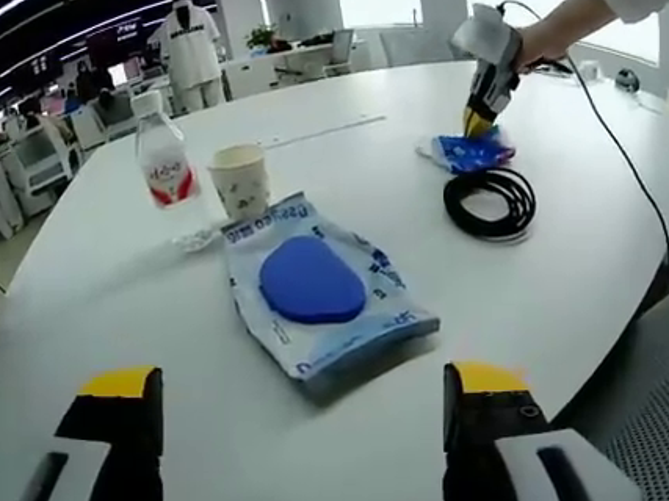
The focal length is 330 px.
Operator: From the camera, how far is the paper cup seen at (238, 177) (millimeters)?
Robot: roughly 327 millimeters
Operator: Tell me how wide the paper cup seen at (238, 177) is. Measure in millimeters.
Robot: roughly 58 millimeters
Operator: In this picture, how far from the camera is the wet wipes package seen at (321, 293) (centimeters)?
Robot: roughly 25.4 centimeters
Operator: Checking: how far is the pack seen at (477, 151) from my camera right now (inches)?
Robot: roughly 16.1 inches
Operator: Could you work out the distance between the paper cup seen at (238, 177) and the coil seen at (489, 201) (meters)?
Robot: roughly 0.278 meters
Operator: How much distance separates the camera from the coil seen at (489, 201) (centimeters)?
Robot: roughly 33.3 centimeters
